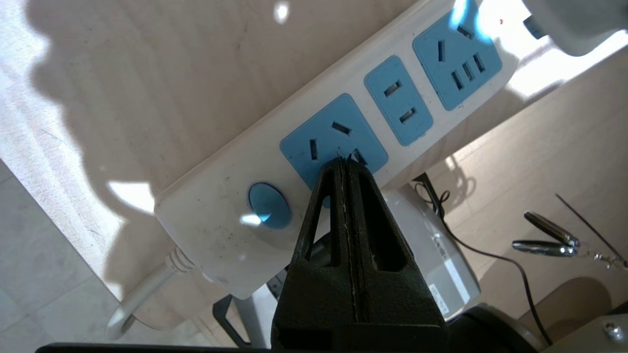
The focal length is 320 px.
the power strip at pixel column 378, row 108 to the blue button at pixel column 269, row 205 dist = 0.07 meters.
